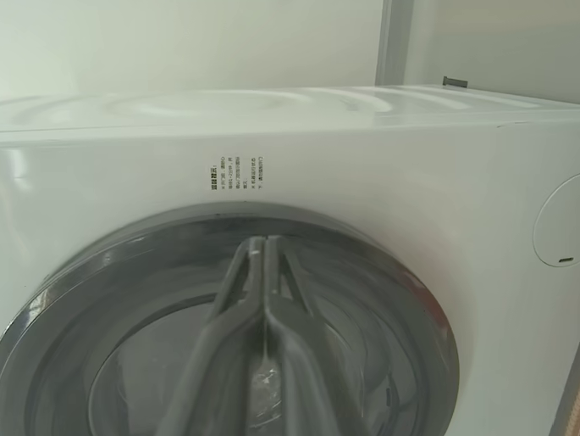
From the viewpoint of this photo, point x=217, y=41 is 91.9 centimetres away.
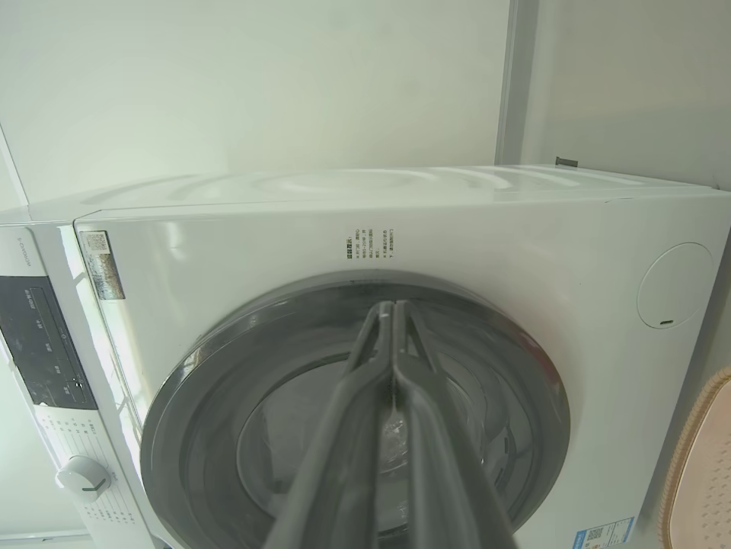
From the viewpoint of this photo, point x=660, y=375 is 47.2 centimetres away.
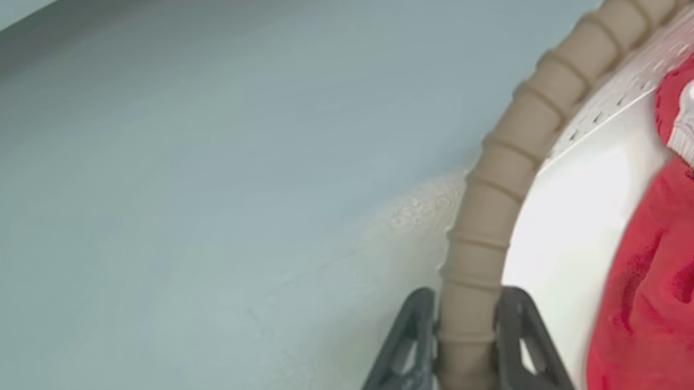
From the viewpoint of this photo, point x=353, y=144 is 25.5 centimetres away.
